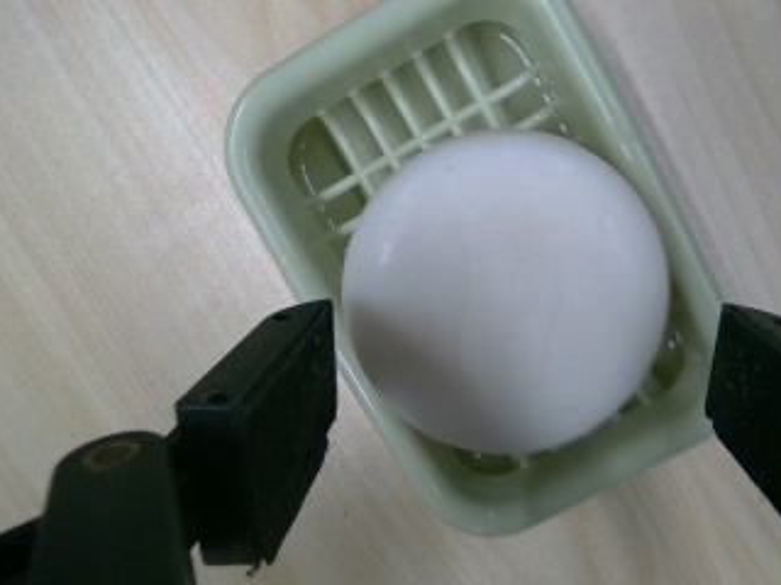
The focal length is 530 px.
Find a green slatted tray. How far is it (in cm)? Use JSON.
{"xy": [274, 120], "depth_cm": 11.6}
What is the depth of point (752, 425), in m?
0.08
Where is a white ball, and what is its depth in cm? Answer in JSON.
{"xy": [506, 291], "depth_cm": 10.0}
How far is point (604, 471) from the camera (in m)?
0.12
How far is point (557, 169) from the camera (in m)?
0.10
